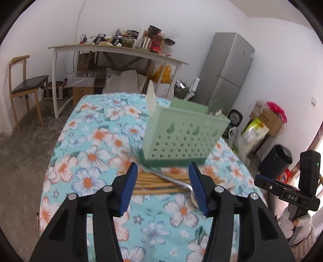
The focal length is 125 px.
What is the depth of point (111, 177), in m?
0.215
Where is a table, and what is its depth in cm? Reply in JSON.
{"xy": [88, 145], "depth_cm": 24.5}
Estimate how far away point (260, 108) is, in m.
1.307
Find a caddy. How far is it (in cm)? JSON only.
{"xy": [181, 137], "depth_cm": 24.9}
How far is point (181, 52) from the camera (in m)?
1.878
